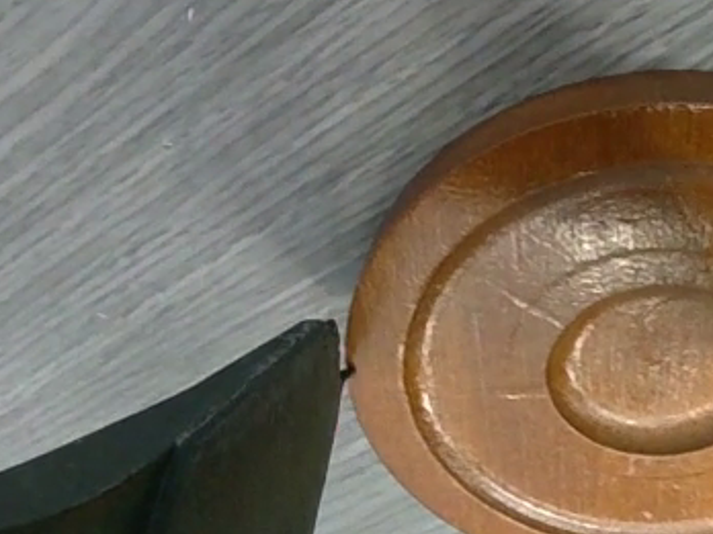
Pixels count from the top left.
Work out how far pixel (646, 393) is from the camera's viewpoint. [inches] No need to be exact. 6 in
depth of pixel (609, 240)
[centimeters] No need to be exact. 13 cm
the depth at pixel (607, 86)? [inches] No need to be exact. 5 in
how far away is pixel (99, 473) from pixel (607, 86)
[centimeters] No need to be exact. 8 cm
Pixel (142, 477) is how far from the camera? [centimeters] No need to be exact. 9 cm
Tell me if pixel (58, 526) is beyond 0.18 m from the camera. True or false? False
